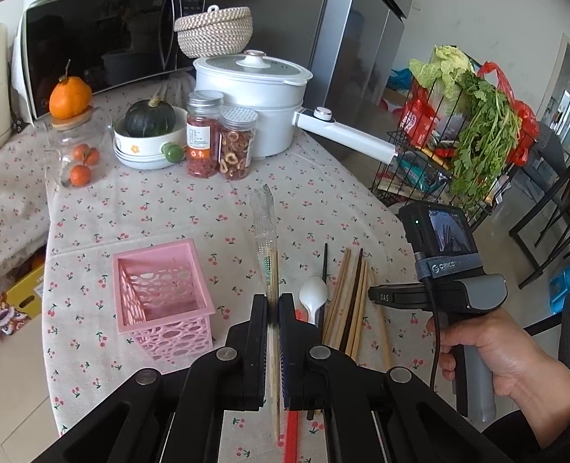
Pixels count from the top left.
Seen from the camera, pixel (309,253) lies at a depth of 38 cm.
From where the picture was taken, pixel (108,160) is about 43 cm away.
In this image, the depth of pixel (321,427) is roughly 21 cm.
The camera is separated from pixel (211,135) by 39 cm.
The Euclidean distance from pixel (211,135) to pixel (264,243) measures 31 cm.
